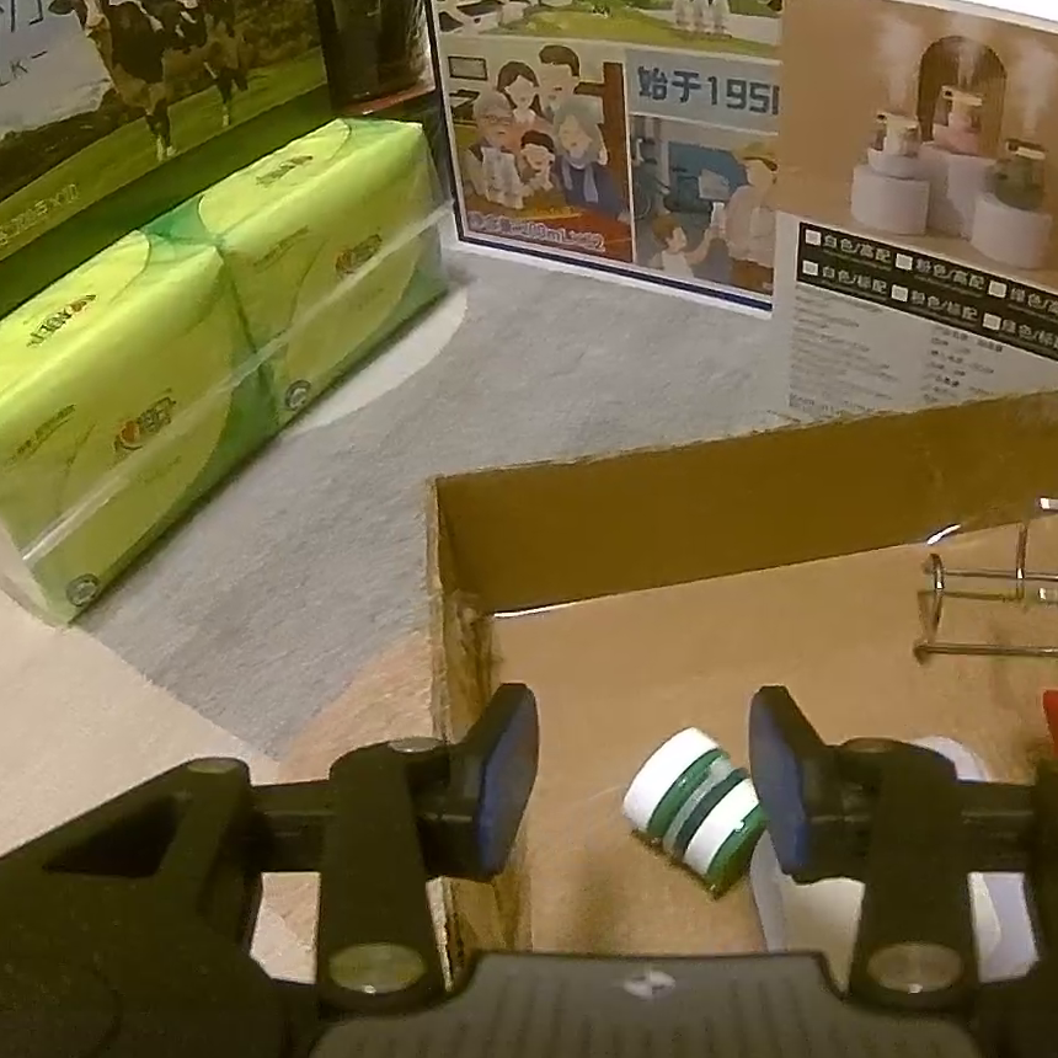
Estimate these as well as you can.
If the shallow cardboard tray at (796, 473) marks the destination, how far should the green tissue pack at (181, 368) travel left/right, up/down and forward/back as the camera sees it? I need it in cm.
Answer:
right: 21.9 cm, then down: 4.0 cm, then back: 3.2 cm
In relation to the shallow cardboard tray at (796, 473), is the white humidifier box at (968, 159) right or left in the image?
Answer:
right
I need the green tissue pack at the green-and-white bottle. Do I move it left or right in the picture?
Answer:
right
